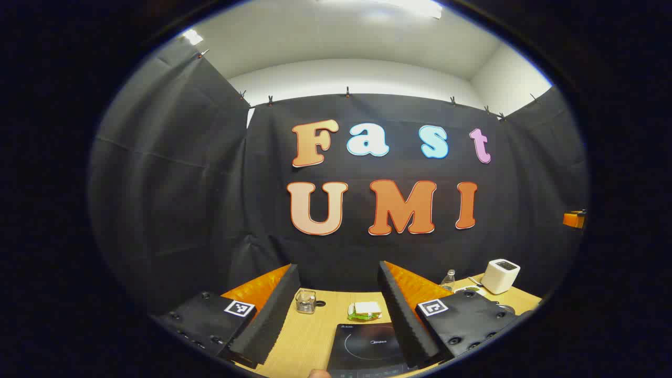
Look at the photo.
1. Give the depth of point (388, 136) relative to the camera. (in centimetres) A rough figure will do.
84 cm
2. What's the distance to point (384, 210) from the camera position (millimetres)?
792 mm
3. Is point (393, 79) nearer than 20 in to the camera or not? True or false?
False
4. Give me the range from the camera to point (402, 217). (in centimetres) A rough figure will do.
78 cm
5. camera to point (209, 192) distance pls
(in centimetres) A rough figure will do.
58 cm
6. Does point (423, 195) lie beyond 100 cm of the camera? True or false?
False
